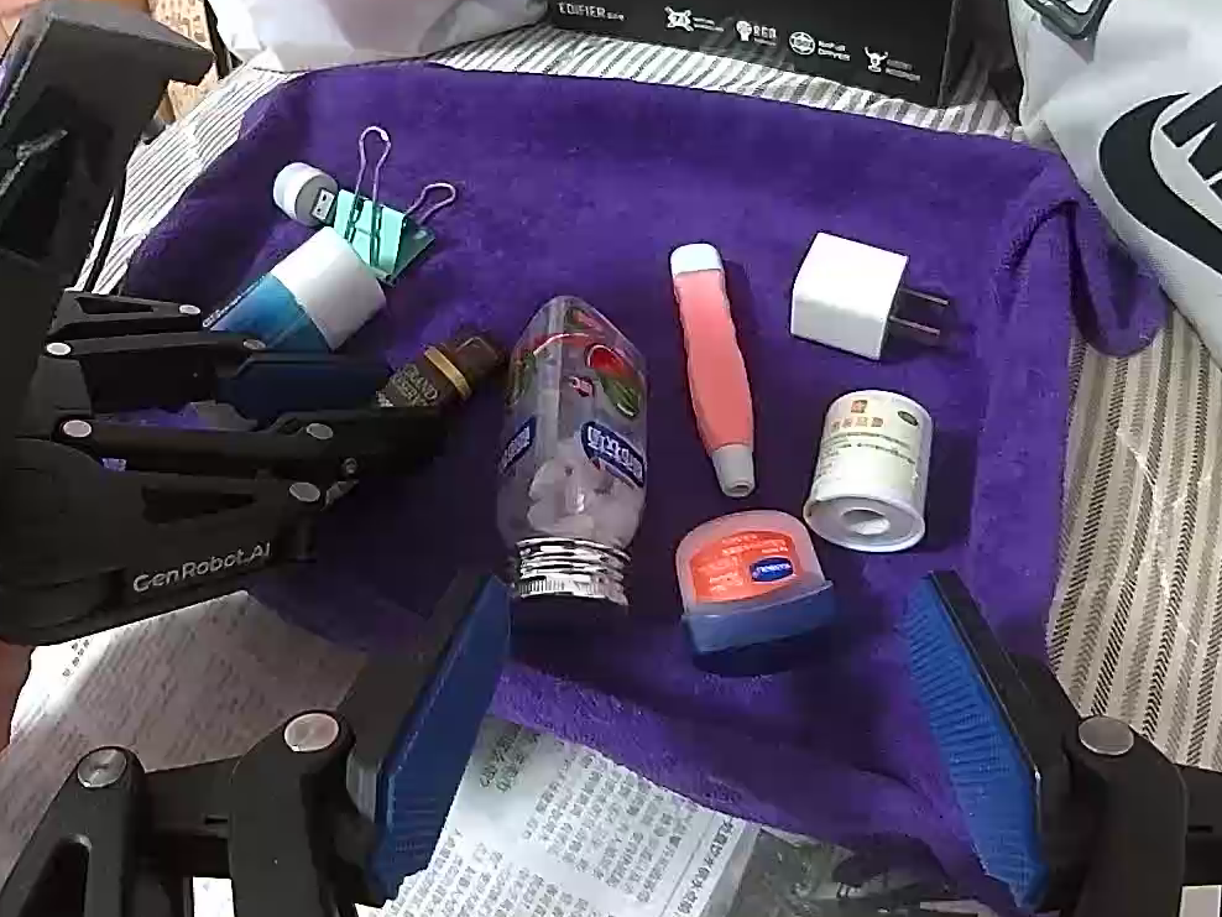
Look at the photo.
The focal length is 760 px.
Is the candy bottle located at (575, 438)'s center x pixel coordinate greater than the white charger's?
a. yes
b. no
b
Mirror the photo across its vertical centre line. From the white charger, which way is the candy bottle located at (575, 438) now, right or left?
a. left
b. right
b
